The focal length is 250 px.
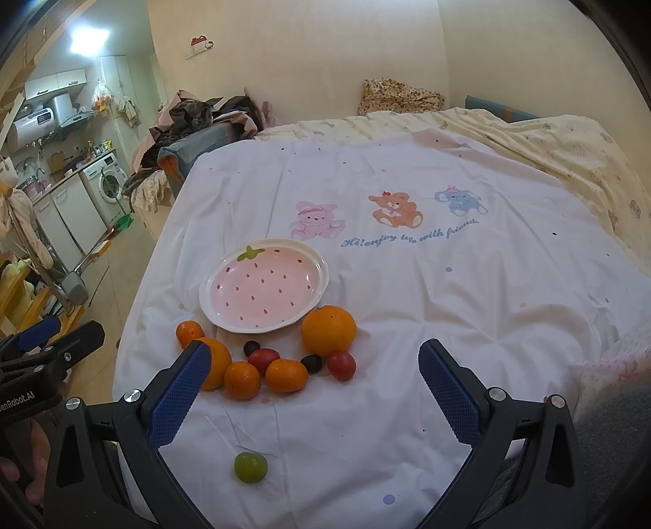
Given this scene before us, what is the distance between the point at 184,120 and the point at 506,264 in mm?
1105

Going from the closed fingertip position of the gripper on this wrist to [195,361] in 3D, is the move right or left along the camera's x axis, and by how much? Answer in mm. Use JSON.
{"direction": "left", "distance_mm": 52}

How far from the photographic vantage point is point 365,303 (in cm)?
32.9

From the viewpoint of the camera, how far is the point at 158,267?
1.441 ft

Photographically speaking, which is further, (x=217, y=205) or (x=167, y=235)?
(x=217, y=205)

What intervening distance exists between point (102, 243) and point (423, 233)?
8.949 ft

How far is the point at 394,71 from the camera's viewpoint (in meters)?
1.262

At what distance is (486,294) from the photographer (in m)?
0.291

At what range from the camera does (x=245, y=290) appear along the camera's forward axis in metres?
0.387

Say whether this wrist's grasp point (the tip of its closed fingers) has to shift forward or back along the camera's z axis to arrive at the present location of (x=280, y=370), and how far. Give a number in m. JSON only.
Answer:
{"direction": "forward", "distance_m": 0.114}

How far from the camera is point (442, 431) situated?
18.1cm

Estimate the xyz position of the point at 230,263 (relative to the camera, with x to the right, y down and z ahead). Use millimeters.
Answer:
(-145, -12, 414)

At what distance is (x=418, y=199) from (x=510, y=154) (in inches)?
20.29

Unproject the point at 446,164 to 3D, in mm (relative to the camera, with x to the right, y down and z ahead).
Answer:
(393, -317, 630)

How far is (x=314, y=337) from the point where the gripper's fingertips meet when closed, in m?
0.146

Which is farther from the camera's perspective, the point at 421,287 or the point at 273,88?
the point at 273,88

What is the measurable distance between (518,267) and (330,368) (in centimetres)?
32.4

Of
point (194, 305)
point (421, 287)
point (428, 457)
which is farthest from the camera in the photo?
point (194, 305)

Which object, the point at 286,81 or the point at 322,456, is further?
the point at 286,81

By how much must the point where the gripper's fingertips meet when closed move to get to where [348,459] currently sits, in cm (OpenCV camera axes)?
(2.9, 13.1, 4.6)

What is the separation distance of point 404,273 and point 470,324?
0.410ft

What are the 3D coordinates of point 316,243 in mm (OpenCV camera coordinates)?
(2, -48, 445)

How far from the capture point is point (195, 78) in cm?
121.2

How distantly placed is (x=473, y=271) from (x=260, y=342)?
0.322 metres

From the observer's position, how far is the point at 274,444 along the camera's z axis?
0.639ft

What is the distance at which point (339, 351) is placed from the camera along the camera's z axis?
26.0cm

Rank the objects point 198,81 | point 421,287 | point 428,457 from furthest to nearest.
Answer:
point 198,81 > point 421,287 > point 428,457
